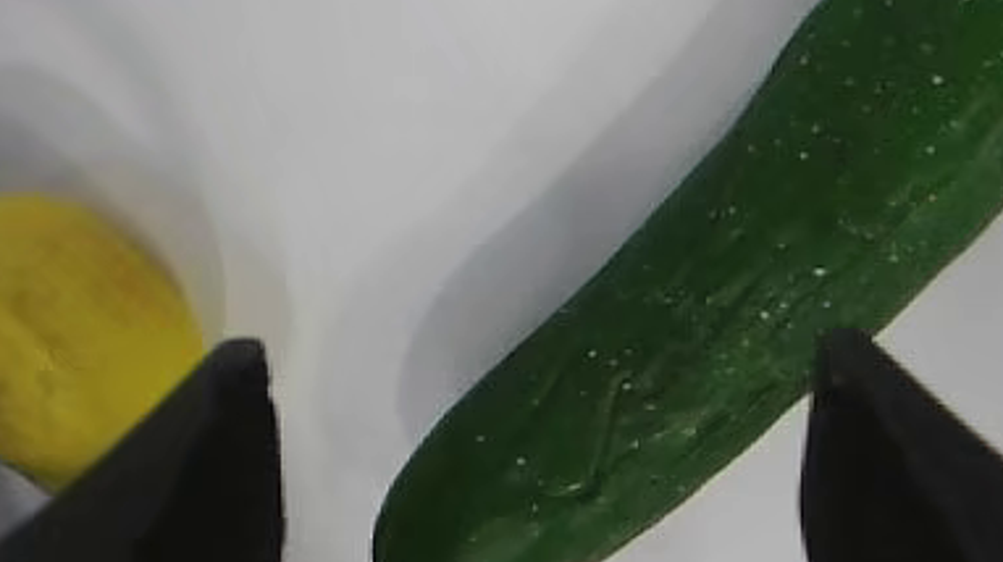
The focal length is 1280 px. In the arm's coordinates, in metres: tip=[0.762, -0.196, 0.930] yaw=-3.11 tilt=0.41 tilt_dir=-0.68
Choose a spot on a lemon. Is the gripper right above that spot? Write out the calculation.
Lemon: at (43, 334)
Going straight down, the gripper lands at: (714, 208)
Gap right in the image ≈ -0.135 m
Gap up in the image ≈ -0.033 m
Image right, in the arm's axes = (cos(yaw), sin(yaw)) = (cos(-3.11), sin(-3.11)) = (-1.000, -0.032)
Image up, in the arm's axes = (-sin(yaw), cos(yaw)) = (0.032, -1.000)
Move = gap right × image right + gap up × image up = -0.135 × (-1.000, -0.032) + (-0.033) × (0.032, -1.000) = (0.134, 0.037) m
Goal = tip + move = (0.762, -0.196) + (0.134, 0.037) = (0.896, -0.159) m
Length of the move = √(0.134² + 0.037²) = 0.139 m
Lined up (within 0.02 m)? 0.139 ≥ 0.02, so no
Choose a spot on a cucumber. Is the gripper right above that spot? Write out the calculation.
Cucumber: at (802, 232)
Going straight down, the gripper lands at: (714, 208)
Gap right in the image ≈ 0.015 m
Gap up in the image ≈ -0.002 m
Image right, in the arm's axes = (cos(yaw), sin(yaw)) = (cos(-3.11), sin(-3.11)) = (-1.000, -0.032)
Image up, in the arm's axes = (-sin(yaw), cos(yaw)) = (0.032, -1.000)
Move = gap right × image right + gap up × image up = 0.015 × (-1.000, -0.032) + (-0.002) × (0.032, -1.000) = (-0.015, 0.002) m
Goal = tip + move = (0.762, -0.196) + (-0.015, 0.002) = (0.747, -0.194) m
Length of the move = √((-0.015)² + 0.002²) = 0.015 m
Lined up (within 0.02 m)? 0.015 < 0.02, so yes
